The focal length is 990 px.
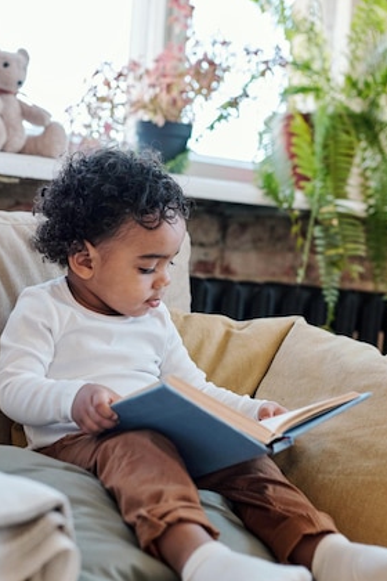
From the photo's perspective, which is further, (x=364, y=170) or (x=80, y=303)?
(x=364, y=170)

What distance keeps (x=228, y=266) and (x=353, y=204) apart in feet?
1.37

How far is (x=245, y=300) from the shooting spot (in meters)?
2.90

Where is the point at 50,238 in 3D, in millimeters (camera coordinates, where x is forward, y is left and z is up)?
(1685, 245, 89)

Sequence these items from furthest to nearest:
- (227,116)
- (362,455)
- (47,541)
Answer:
(227,116) > (362,455) > (47,541)

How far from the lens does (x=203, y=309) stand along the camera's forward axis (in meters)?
2.80

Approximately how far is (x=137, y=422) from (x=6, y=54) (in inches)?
52.8

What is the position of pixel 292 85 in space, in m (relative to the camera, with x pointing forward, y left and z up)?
(3.00, -0.30, 0.62)

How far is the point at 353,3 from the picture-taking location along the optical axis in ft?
11.0

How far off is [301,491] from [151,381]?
1.02 feet

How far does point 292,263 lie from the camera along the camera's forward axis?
10.3 ft

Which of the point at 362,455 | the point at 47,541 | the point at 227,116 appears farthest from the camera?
the point at 227,116

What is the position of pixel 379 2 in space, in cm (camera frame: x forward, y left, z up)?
(300, -56, 87)

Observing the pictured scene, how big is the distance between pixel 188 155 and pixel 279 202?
302 millimetres

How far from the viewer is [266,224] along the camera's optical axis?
3085mm

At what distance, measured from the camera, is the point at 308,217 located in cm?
309

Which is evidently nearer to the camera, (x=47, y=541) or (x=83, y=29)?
(x=47, y=541)

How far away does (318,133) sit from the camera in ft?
9.35

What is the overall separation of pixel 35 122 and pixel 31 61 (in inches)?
14.6

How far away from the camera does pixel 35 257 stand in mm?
1753

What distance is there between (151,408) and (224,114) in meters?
1.64

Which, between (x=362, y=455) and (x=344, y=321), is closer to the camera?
(x=362, y=455)

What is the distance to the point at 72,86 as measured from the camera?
111 inches
